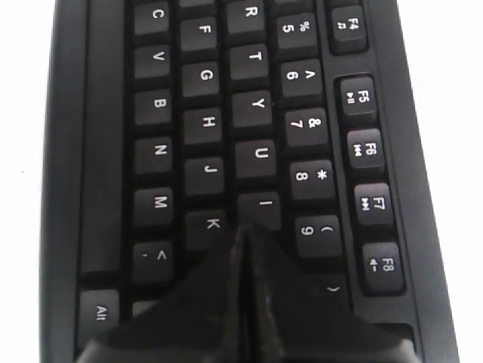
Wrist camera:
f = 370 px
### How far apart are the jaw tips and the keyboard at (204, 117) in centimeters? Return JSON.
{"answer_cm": 5.7}

